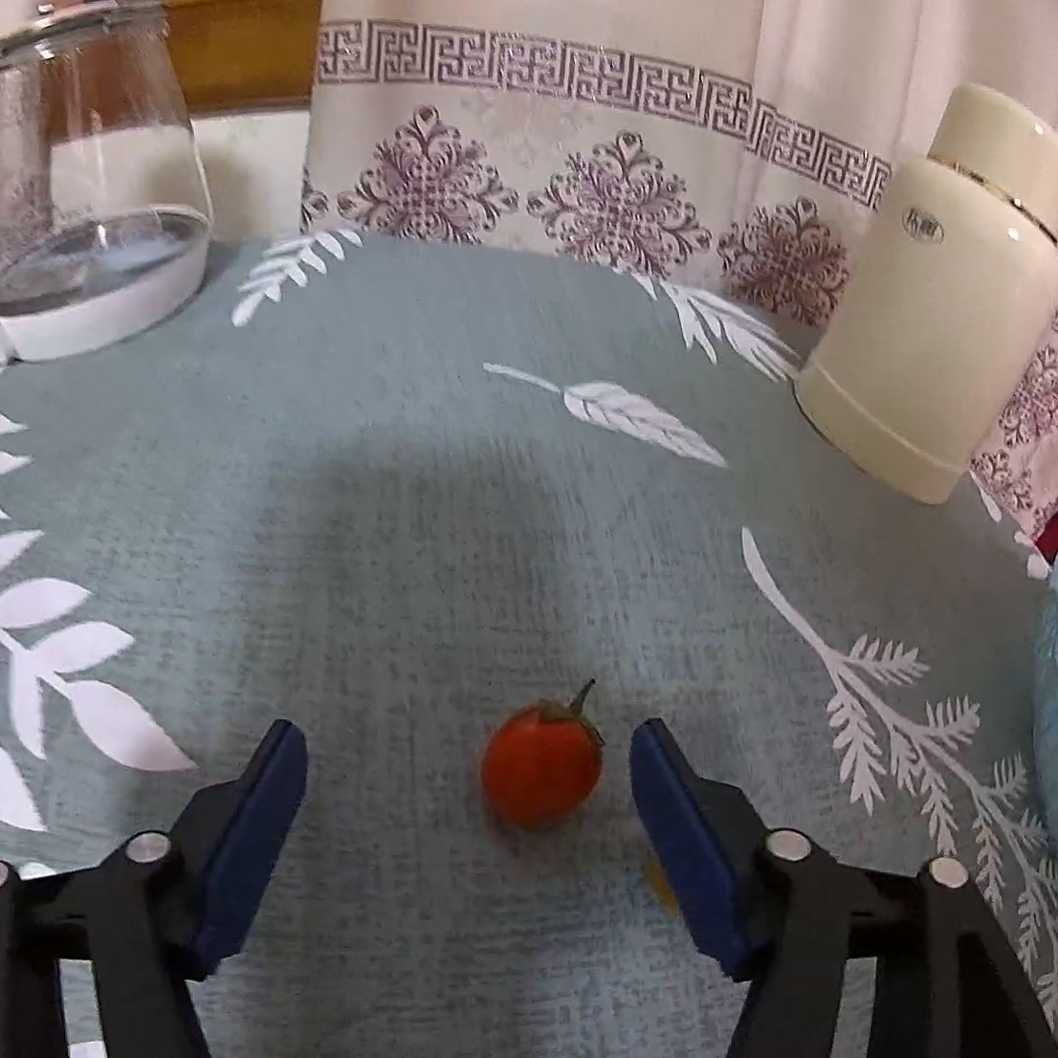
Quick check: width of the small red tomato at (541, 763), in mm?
Something like 28 millimeters.

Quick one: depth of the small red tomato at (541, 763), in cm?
I'd say 11.8 centimeters.

